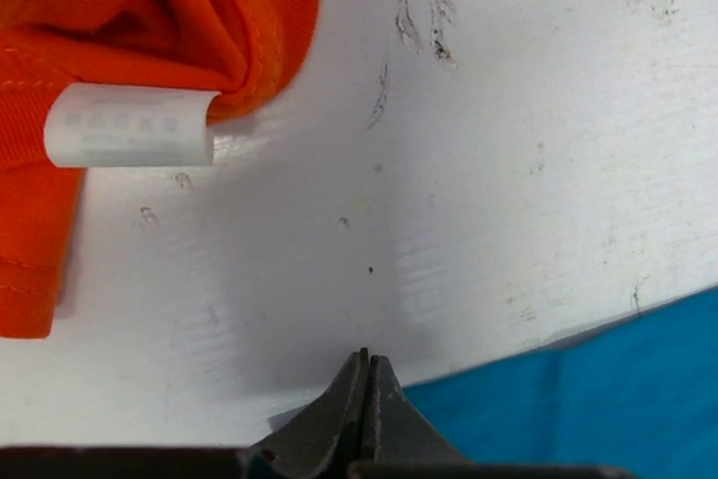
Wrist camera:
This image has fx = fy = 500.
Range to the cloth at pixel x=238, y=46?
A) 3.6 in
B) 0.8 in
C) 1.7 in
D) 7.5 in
A
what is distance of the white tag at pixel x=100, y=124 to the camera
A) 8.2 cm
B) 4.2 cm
A
